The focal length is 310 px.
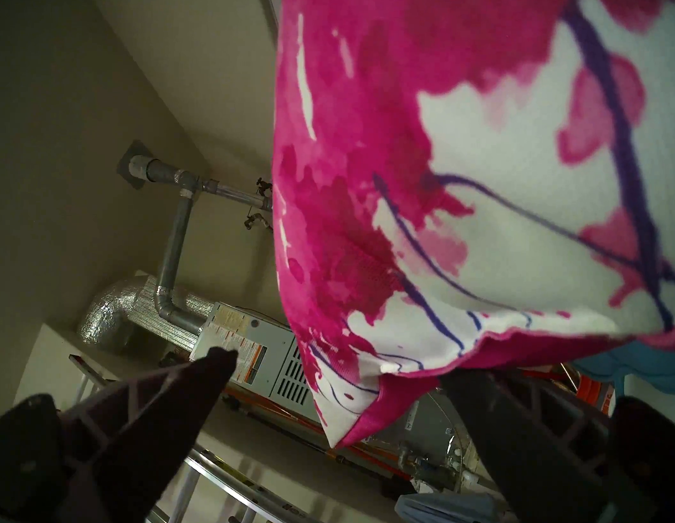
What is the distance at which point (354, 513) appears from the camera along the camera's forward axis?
1162 mm

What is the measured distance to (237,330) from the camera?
156.3cm

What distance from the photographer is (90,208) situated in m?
1.862

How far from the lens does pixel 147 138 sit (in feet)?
6.943

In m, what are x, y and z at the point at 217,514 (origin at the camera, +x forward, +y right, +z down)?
(1.221, -0.555, 1.159)

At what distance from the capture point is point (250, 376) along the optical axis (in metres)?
1.467

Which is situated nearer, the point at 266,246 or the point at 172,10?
the point at 172,10

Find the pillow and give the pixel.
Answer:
(503,163)

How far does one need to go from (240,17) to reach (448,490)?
2270mm

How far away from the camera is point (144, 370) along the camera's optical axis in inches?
74.40

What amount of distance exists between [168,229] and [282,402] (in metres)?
1.923

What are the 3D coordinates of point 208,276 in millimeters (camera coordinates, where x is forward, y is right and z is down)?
(2456, -1039, 112)

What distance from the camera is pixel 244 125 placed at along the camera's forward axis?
2080 millimetres

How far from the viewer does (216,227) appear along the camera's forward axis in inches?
102.74

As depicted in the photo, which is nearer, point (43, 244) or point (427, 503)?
point (427, 503)

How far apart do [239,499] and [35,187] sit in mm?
1934

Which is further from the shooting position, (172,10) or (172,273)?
(172,273)

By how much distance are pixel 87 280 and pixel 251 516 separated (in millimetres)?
1932
